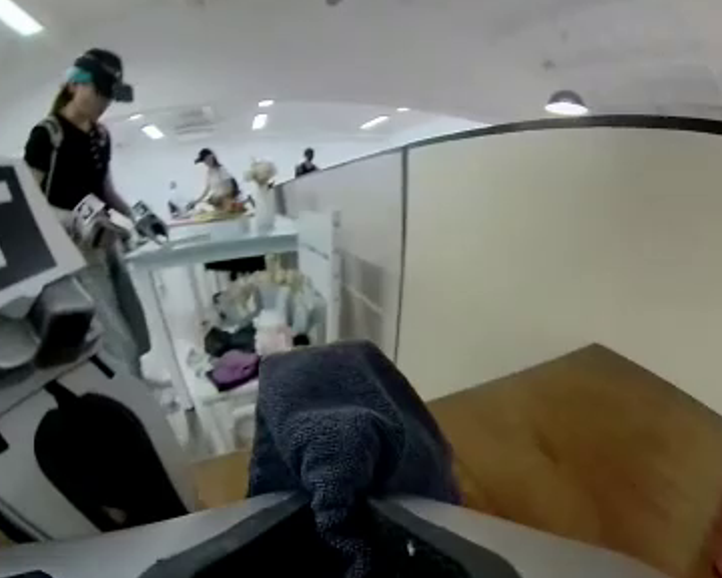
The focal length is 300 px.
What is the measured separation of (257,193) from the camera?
1.449 metres

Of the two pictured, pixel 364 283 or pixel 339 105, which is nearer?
pixel 364 283

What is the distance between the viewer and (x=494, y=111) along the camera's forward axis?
4.393 metres

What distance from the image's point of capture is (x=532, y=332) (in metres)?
0.422

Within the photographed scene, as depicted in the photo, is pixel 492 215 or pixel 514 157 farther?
pixel 492 215

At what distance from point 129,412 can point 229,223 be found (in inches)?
55.41

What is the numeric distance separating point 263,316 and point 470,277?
542 mm

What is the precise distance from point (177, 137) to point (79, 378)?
16.145 feet

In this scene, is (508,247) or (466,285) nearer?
(508,247)

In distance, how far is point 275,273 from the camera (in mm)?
974

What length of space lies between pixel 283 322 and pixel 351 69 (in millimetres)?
4186

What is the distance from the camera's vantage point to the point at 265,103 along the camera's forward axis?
3748 millimetres

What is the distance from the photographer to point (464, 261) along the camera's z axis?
562 mm

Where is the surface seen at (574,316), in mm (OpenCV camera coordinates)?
(280, 27, 356)

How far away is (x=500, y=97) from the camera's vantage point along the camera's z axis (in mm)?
4238

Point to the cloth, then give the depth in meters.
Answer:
(339, 406), 0.107 meters

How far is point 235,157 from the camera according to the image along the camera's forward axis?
13.773 feet

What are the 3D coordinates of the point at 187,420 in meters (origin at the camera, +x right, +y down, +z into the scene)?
(-0.799, 0.584, 1.170)
